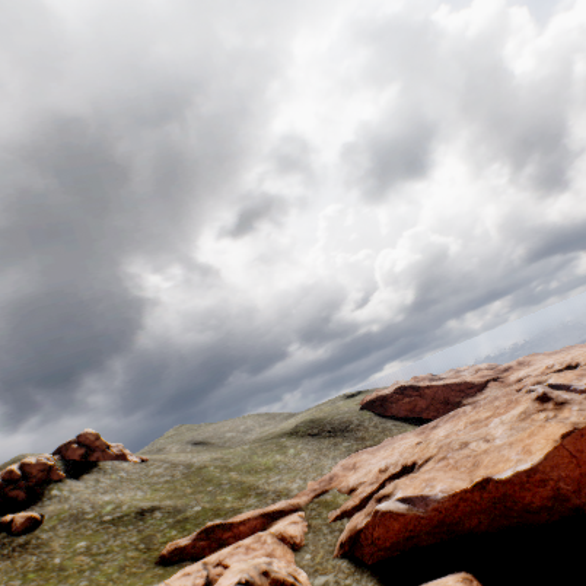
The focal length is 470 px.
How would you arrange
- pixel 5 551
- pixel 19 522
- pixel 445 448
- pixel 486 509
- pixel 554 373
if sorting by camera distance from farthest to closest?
pixel 554 373 → pixel 19 522 → pixel 5 551 → pixel 445 448 → pixel 486 509

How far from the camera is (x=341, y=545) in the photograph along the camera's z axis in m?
46.6

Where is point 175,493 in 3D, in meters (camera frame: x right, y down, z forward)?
(-17.82, 31.77, 71.72)

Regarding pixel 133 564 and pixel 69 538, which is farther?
pixel 69 538

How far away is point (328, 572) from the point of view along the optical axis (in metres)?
44.1

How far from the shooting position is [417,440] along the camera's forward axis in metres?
65.2

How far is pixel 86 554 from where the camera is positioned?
58.0 m

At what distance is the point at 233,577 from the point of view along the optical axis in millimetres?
38479

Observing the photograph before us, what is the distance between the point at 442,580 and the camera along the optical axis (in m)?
35.8

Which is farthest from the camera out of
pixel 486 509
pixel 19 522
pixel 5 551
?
pixel 19 522

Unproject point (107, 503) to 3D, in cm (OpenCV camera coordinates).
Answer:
(-2754, 3243, 7067)

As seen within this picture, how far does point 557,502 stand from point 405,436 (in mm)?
32632

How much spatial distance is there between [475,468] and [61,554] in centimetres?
5211

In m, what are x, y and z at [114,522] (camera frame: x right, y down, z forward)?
(-24.44, 32.56, 64.83)

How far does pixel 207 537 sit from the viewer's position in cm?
5455

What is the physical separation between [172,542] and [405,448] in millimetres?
33331

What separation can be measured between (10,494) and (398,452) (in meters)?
59.0

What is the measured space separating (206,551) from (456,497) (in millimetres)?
30580

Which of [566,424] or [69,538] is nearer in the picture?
[566,424]

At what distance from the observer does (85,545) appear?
60.0 metres

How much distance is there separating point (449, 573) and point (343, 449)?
126 feet

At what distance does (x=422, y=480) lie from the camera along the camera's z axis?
46491mm

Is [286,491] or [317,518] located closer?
[317,518]
